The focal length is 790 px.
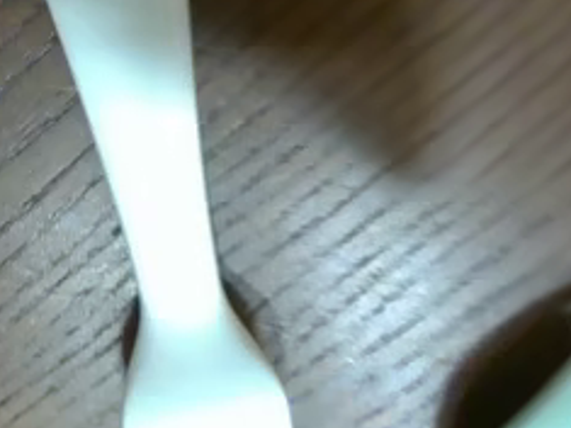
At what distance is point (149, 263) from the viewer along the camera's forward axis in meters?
0.11

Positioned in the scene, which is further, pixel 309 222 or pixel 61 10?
pixel 309 222

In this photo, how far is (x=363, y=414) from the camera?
5.59 inches

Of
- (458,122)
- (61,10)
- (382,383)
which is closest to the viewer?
(61,10)

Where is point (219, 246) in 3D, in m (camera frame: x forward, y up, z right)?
(0.120, -0.005, -0.010)

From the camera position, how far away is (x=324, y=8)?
4.12 inches

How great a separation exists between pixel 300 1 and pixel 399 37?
0.01 metres

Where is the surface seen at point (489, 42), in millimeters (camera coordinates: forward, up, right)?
(112, 24, 28)

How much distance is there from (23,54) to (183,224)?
32 mm

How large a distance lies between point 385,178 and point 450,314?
0.03 m

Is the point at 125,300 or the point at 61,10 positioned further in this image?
the point at 125,300

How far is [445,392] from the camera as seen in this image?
143mm

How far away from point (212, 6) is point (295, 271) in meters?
0.04

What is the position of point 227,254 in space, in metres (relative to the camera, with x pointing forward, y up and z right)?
(0.121, -0.006, -0.009)

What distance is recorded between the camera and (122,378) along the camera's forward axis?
0.13 metres

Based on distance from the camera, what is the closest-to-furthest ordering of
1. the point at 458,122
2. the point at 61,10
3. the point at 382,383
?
the point at 61,10
the point at 458,122
the point at 382,383

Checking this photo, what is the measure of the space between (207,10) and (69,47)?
1.9 cm

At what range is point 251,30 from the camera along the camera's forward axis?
10.4 centimetres

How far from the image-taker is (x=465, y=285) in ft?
0.43

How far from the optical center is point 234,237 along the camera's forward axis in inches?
4.70

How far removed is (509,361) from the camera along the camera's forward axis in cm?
14.1

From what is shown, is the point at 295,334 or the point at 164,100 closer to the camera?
the point at 164,100

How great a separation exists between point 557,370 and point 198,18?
89mm
